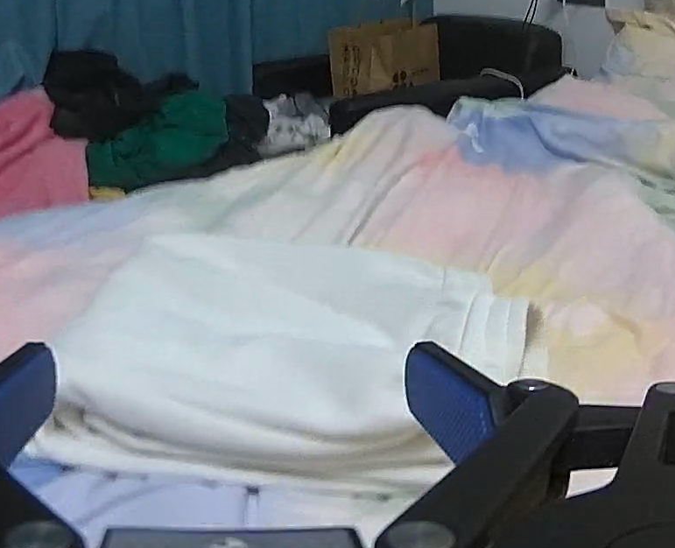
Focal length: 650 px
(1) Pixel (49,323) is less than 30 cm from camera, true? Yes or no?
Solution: no
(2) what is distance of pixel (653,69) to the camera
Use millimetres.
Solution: 1060
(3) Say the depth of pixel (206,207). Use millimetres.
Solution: 741
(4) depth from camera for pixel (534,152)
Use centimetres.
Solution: 88
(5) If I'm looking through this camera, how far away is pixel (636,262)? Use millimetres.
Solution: 608
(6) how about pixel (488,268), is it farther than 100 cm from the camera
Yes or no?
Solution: no
